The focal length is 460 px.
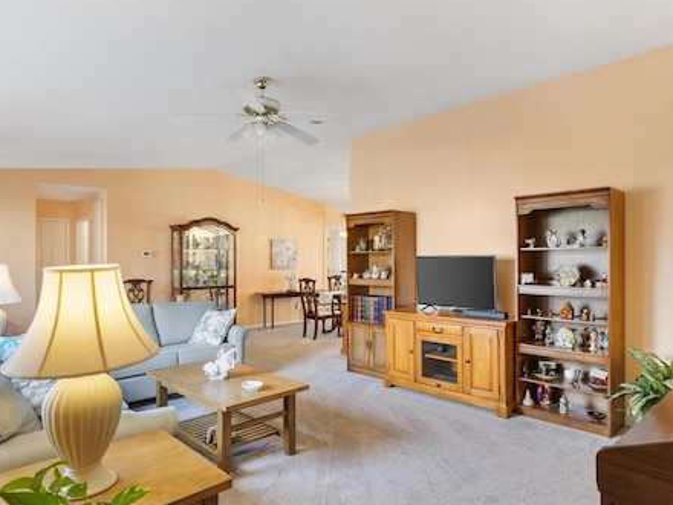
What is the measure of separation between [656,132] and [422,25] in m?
1.97

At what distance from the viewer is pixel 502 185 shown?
4.28m

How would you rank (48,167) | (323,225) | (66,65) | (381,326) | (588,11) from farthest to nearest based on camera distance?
1. (323,225)
2. (48,167)
3. (381,326)
4. (66,65)
5. (588,11)

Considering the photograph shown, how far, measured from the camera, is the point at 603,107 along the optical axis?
3.58 meters

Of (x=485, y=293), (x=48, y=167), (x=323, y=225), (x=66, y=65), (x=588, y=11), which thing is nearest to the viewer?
(x=588, y=11)

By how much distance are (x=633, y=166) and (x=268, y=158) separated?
496cm

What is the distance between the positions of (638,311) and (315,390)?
295cm

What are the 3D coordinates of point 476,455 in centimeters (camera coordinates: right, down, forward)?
(95, 137, 297)

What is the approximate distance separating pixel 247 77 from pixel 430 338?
2.78 metres

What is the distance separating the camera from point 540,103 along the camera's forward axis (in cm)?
398

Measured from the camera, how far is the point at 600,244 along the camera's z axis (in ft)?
11.5

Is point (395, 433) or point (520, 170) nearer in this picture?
point (395, 433)

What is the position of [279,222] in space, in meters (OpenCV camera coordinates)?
(-1.13, -0.59, 9.30)

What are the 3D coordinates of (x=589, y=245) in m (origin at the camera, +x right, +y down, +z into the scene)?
(2.01, -0.05, 3.51)

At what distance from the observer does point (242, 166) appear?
310 inches

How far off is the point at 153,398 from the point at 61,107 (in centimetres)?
272

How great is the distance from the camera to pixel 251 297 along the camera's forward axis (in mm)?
8843

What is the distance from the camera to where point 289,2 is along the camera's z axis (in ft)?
8.56

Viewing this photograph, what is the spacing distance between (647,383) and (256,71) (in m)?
3.26

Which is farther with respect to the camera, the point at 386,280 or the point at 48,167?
the point at 48,167

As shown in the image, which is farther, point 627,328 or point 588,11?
point 627,328

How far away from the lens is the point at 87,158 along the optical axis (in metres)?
6.44

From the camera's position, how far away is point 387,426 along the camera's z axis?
3.56 m
